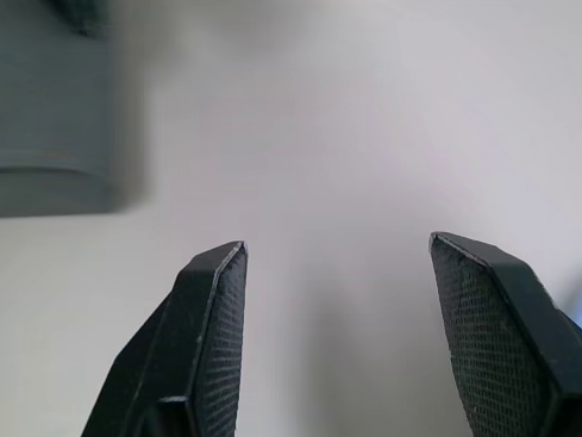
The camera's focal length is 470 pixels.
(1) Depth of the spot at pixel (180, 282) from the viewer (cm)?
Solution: 7.4
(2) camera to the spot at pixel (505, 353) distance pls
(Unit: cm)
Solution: 6.6
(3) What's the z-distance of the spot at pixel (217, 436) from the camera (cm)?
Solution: 6.8
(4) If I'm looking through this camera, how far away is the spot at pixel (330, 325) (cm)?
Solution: 17.0
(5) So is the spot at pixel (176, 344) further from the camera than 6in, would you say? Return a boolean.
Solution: false
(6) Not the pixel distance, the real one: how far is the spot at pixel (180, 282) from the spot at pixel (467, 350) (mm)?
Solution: 50
